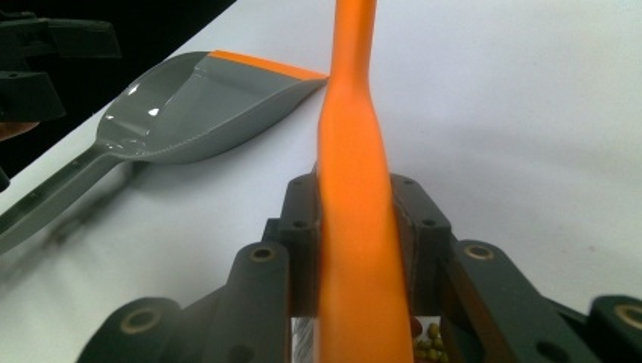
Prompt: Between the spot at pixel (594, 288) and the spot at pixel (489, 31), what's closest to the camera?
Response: spot at pixel (594, 288)

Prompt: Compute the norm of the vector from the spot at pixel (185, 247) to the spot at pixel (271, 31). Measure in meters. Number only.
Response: 0.251

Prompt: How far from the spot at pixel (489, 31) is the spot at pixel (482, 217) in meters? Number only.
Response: 0.143

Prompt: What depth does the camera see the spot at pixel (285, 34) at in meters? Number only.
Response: 0.329

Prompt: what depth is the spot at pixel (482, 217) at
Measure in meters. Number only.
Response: 0.140

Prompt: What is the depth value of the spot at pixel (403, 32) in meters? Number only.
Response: 0.252

